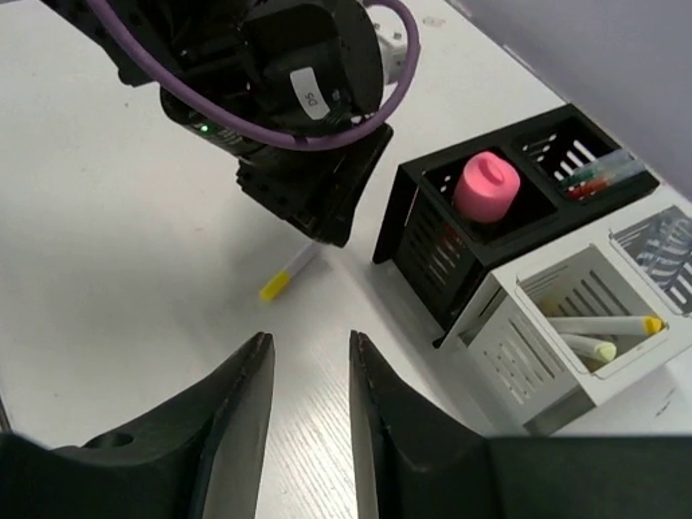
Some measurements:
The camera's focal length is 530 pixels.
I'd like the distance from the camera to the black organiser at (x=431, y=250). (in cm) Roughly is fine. Its depth is about 43 cm.
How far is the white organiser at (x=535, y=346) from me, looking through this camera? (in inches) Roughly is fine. I'd say 14 in.
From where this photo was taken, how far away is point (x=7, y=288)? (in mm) Point (x=7, y=288) sits about 449 mm away.
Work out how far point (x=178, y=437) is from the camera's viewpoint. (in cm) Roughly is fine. About 7 cm.
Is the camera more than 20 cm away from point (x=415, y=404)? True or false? false
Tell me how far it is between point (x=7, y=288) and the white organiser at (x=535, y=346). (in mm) That's roughly 436 mm.
